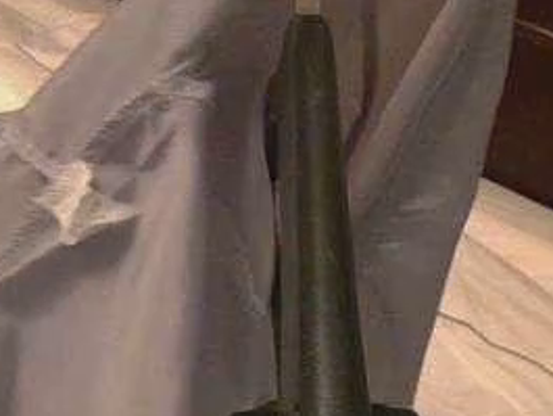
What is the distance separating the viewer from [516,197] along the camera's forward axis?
1.646 m

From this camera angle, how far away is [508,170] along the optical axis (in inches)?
69.83

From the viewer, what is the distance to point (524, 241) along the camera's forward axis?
53.07 inches

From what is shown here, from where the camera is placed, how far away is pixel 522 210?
5.065ft

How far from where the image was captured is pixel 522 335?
914mm

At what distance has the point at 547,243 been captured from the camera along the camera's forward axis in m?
1.370

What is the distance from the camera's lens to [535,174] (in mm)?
1748

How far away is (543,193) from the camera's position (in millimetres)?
1741

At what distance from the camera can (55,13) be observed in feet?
5.962
